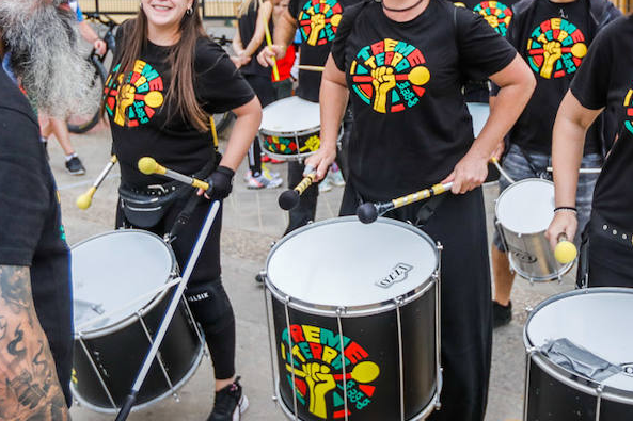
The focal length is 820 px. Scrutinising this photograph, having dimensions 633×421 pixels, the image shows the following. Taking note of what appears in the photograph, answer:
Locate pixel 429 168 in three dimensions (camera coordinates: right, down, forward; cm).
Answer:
(40, -15, 288)

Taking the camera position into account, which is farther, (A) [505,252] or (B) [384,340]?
(A) [505,252]

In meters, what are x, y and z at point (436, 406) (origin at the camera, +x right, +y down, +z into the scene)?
(0.39, 0.62, 2.69)

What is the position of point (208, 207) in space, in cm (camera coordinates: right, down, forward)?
(-41, -2, 326)

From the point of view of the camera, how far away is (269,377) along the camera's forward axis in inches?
156

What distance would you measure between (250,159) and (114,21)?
12.8ft

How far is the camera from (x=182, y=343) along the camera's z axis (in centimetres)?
316

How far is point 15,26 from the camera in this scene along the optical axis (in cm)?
139

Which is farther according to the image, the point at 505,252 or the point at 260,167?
the point at 260,167

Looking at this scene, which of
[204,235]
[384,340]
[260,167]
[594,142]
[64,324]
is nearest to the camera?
[64,324]

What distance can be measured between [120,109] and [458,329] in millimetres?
1567

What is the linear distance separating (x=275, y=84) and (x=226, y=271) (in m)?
2.47

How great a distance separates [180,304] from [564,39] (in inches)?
95.4

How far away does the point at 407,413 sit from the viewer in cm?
258

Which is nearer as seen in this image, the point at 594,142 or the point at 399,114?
the point at 399,114

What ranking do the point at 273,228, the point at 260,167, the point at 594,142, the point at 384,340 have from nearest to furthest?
the point at 384,340 < the point at 594,142 < the point at 273,228 < the point at 260,167

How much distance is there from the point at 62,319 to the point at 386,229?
4.88ft

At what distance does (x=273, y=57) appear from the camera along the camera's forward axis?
6.47 meters

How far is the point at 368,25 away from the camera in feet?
9.79

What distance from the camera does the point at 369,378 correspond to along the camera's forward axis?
2476mm

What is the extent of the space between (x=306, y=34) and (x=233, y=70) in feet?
7.21

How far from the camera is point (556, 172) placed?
2.61 m

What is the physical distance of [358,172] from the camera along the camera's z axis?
3024 mm
